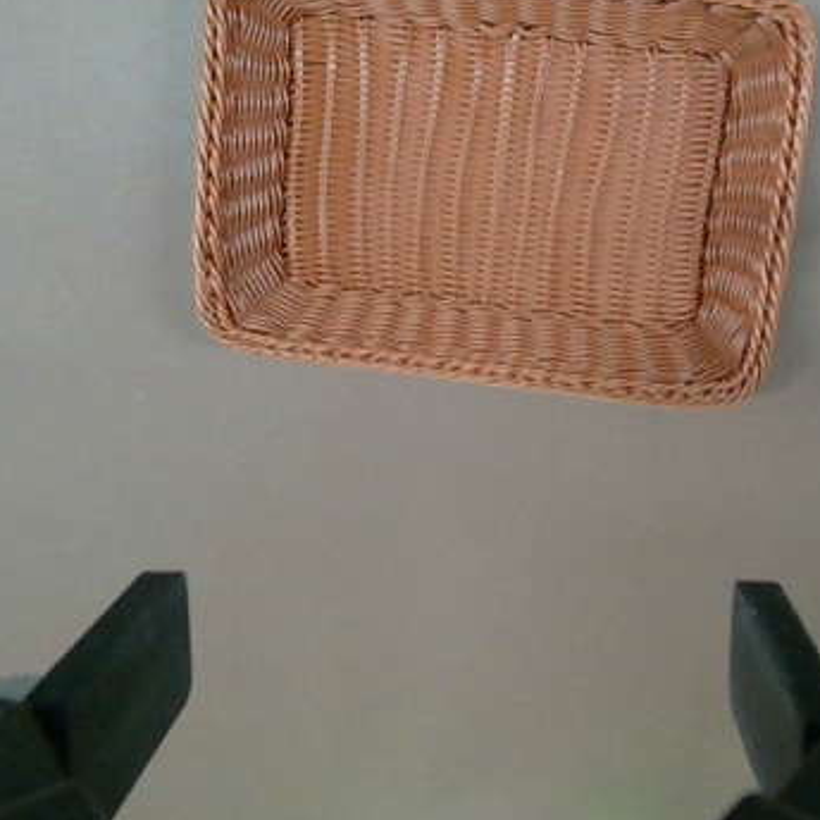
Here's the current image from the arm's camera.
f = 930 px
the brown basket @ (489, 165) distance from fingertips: 44.5 cm.
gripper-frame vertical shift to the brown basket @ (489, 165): Up: 9.8 cm.
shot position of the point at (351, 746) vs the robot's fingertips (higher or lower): Lower.
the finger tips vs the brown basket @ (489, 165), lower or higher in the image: Lower.
